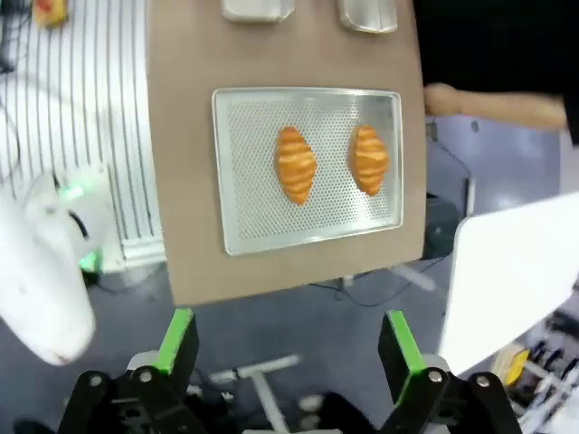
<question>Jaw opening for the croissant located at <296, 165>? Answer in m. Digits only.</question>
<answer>0.073</answer>
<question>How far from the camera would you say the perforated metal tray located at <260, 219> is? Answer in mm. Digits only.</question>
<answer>623</answer>
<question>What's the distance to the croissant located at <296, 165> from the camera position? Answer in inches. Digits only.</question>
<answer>22.7</answer>
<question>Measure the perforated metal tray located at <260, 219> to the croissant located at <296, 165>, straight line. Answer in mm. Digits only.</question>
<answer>126</answer>
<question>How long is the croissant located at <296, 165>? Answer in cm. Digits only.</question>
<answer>13.9</answer>
